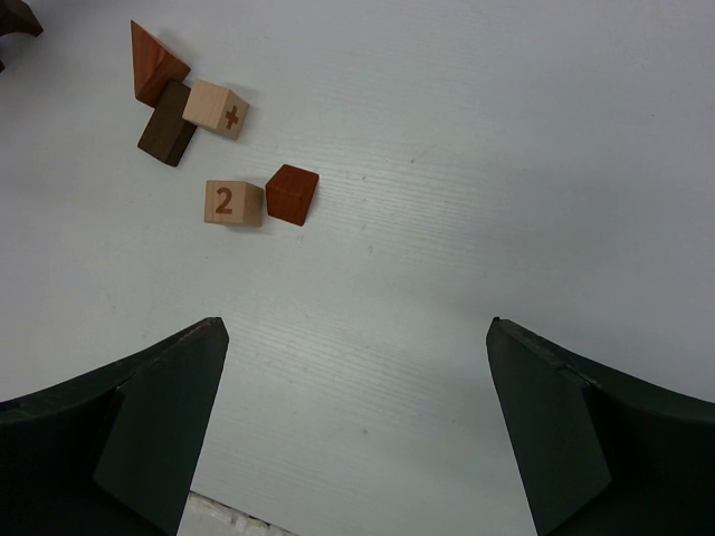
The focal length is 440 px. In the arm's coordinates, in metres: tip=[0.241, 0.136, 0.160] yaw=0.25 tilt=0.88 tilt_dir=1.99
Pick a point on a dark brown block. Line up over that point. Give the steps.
Dark brown block: at (292, 187)
Spot straight below the gripper: (405, 296)
Offset right in the picture ≈ -0.075 m
Offset up in the picture ≈ 0.077 m
Picture right, in the arm's axes = (cos(yaw), sin(yaw)) = (cos(0.25), sin(0.25)) = (0.969, 0.247)
Picture up, in the arm's axes = (-sin(yaw), cos(yaw)) = (-0.247, 0.969)
Move = offset right × picture right + offset up × picture up = -0.075 × (0.969, 0.247) + 0.077 × (-0.247, 0.969) = (-0.092, 0.056) m
Goal = tip + move = (0.241, 0.136) + (-0.092, 0.056) = (0.149, 0.192) m
Distance to move = √((-0.092)² + 0.056²) = 0.108 m
Already lined up (within 0.02 m)? 0.108 ≥ 0.02, so no
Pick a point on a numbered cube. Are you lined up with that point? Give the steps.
Numbered cube: at (235, 201)
Spot straight below the gripper: (405, 296)
Offset right in the picture ≈ -0.112 m
Offset up in the picture ≈ 0.067 m
Picture right, in the arm's axes = (cos(yaw), sin(yaw)) = (cos(0.25), sin(0.25)) = (0.969, 0.247)
Picture up, in the arm's axes = (-sin(yaw), cos(yaw)) = (-0.247, 0.969)
Move = offset right × picture right + offset up × picture up = -0.112 × (0.969, 0.247) + 0.067 × (-0.247, 0.969) = (-0.125, 0.037) m
Goal = tip + move = (0.241, 0.136) + (-0.125, 0.037) = (0.116, 0.173) m
Distance to move = √((-0.125)² + 0.037²) = 0.130 m
Lined up (within 0.02 m)? 0.130 ≥ 0.02, so no
